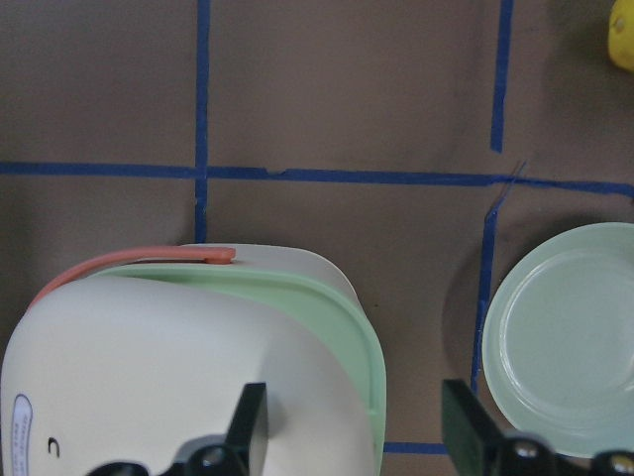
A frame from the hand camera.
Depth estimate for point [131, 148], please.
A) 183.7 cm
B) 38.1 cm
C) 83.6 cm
B)

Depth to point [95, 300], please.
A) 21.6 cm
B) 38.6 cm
A)

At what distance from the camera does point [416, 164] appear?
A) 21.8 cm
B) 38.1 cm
B)

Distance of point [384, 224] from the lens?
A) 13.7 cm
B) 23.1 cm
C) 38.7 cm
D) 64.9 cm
C)

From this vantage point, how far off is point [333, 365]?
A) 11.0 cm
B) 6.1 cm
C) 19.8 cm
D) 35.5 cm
C)

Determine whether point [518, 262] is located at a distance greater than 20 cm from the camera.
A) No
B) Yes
B)

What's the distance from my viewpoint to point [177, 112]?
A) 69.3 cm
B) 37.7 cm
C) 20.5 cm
B)

